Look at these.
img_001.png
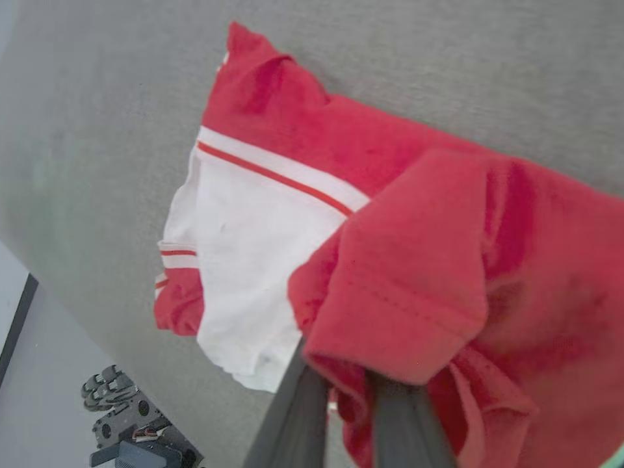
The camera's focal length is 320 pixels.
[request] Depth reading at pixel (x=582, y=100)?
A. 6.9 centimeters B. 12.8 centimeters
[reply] B
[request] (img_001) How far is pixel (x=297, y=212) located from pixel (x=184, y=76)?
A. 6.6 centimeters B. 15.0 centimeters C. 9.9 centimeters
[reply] B
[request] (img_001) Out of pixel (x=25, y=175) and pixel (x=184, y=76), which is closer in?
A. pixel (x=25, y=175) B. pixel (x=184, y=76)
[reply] B
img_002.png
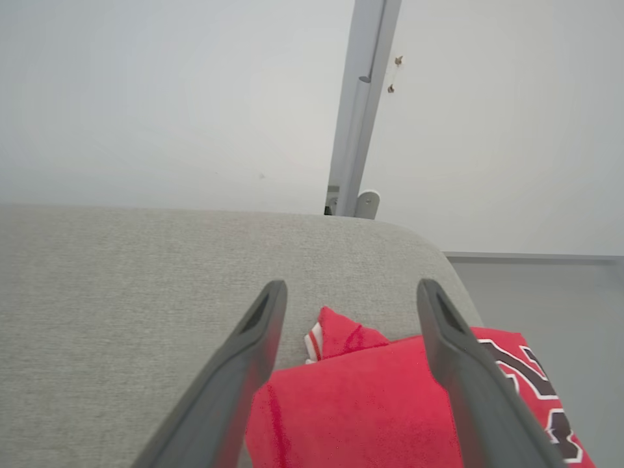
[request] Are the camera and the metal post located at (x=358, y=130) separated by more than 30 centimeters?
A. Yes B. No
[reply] A
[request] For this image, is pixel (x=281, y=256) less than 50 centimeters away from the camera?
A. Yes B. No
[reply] A
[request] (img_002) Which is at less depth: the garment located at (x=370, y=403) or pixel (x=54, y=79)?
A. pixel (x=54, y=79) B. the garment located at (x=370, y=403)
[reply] B
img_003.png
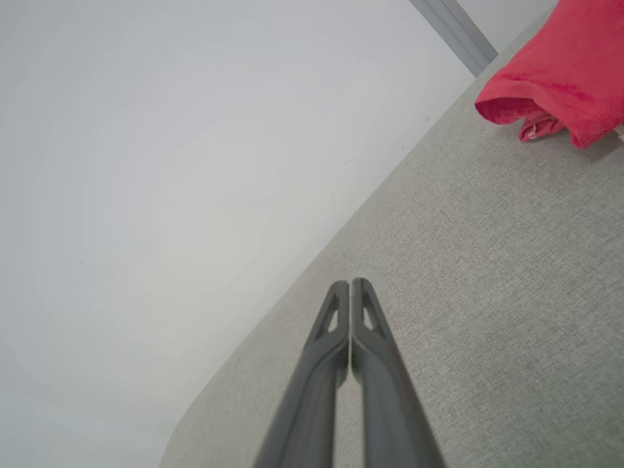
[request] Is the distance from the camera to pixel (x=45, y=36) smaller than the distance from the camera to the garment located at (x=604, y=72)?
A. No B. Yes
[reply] A
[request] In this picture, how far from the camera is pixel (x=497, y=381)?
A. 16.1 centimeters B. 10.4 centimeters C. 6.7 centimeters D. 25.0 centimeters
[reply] A
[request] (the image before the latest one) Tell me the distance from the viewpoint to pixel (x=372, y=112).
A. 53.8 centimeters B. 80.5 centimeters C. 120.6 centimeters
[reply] A
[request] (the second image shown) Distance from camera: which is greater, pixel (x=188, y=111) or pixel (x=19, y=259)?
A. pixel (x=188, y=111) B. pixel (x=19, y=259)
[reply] A
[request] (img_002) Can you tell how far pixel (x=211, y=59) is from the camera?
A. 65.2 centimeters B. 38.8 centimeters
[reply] B
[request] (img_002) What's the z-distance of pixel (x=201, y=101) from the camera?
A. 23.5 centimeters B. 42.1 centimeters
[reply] B
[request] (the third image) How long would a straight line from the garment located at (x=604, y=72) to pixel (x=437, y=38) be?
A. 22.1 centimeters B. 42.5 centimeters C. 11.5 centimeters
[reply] B
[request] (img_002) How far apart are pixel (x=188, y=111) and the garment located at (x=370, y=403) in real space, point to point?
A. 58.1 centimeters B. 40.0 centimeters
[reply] B
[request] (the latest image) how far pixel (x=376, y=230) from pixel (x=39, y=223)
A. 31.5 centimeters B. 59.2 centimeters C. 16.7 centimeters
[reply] B
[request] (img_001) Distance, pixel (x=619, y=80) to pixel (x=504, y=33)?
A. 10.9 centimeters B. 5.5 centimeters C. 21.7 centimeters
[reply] B
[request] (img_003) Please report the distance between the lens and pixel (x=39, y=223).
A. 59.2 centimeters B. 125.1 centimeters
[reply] A
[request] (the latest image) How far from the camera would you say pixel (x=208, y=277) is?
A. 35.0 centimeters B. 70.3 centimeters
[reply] B
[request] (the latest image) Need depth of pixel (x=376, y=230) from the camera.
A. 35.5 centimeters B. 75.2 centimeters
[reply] A
